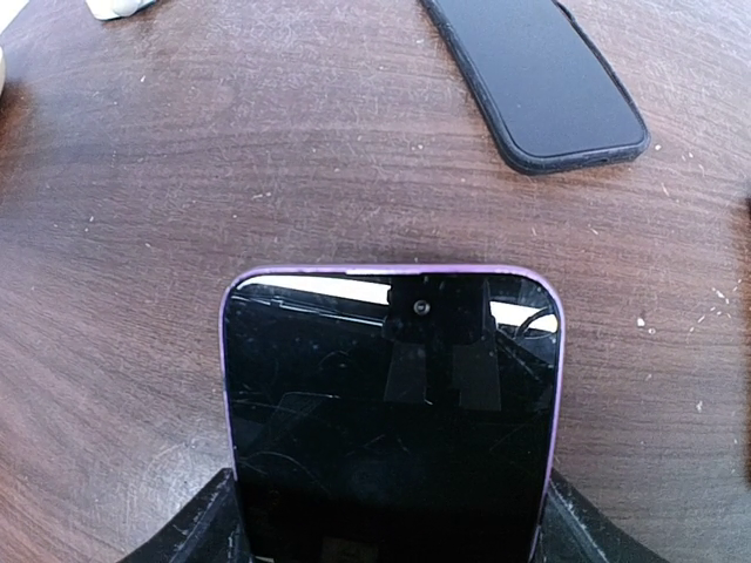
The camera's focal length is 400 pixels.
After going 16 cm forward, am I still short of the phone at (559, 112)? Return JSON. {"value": false}
